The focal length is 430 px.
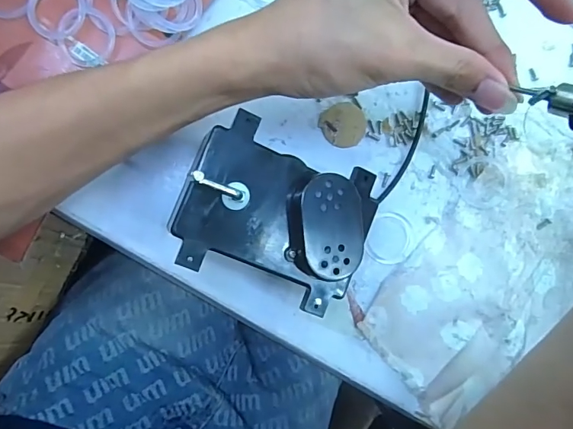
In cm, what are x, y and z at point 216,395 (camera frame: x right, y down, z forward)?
(-6.9, 17.8, 42.2)

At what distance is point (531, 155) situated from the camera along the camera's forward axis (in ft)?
0.96

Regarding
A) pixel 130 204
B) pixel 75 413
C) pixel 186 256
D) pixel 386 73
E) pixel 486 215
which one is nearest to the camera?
pixel 386 73

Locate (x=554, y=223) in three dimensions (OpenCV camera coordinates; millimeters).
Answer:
(178, 6, 290)

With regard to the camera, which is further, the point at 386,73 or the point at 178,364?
the point at 178,364

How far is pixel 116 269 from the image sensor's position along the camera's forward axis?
453mm

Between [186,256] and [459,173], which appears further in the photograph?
[459,173]

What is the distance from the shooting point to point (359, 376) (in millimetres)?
272

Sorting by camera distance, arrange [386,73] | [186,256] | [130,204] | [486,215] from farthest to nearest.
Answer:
[486,215] → [130,204] → [186,256] → [386,73]

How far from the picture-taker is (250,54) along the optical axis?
0.622ft

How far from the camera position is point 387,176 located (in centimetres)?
27.9

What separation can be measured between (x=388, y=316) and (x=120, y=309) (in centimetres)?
27.5

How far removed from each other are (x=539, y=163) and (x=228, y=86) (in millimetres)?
220

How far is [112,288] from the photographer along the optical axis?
0.43 meters

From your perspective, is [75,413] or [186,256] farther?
[75,413]

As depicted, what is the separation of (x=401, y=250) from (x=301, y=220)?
0.09 meters

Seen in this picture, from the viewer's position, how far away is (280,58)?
0.622 feet

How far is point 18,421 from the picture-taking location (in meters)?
0.39

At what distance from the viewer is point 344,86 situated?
196 mm

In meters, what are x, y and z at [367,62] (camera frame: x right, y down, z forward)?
(0.035, -0.065, 0.185)

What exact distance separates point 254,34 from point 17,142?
12.1 centimetres

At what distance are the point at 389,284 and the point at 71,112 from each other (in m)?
0.20

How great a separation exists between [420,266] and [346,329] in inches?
2.43
